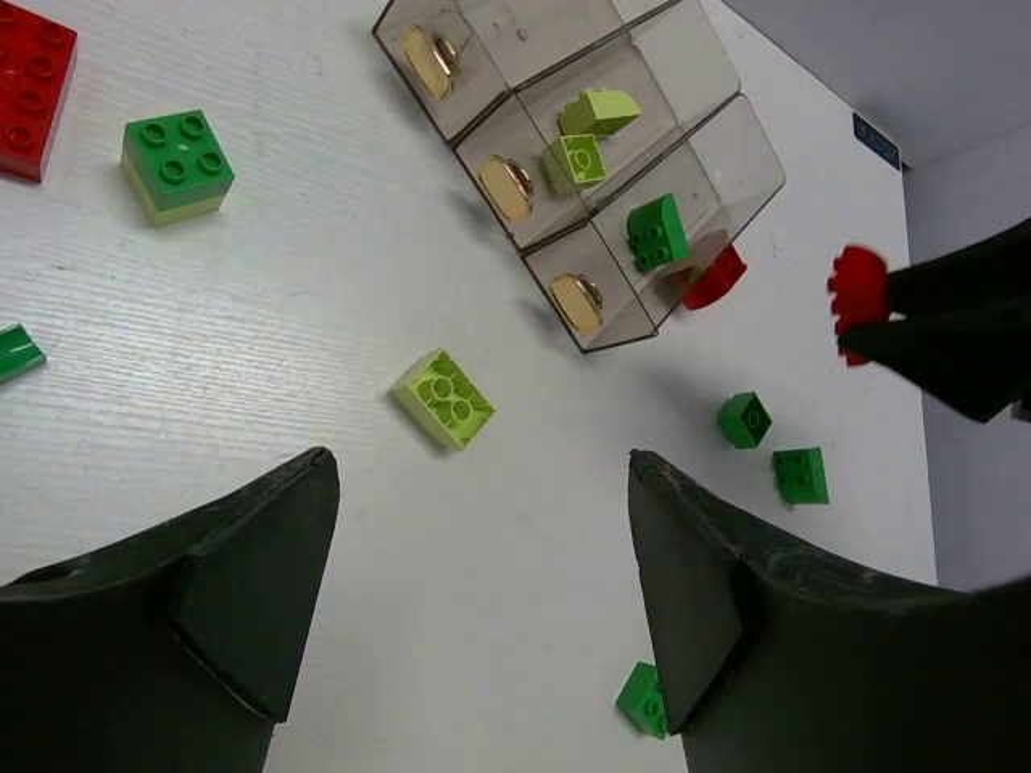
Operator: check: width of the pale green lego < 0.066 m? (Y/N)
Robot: Y
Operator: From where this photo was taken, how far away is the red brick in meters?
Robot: 0.250 m
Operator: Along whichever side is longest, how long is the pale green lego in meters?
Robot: 0.052 m
